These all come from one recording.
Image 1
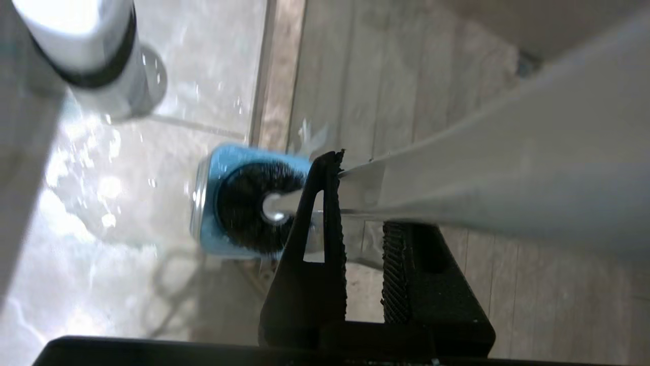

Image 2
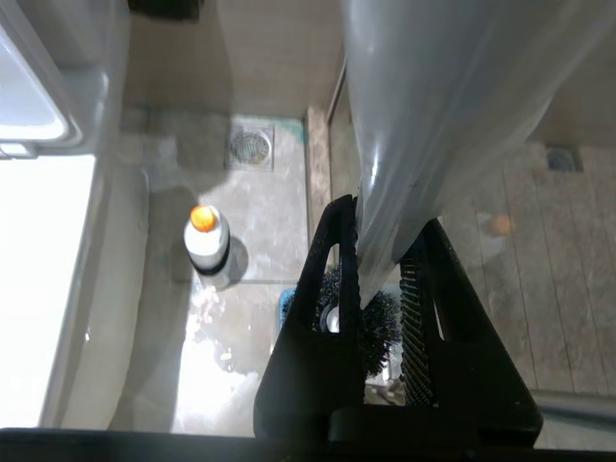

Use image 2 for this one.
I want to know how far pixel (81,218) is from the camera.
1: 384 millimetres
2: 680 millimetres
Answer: 1
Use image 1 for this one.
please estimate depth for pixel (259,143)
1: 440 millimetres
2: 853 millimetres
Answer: 1
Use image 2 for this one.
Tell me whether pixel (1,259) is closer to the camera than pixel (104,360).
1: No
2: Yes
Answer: 2
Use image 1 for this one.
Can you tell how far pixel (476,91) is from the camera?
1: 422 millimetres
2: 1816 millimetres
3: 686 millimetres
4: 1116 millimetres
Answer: 3
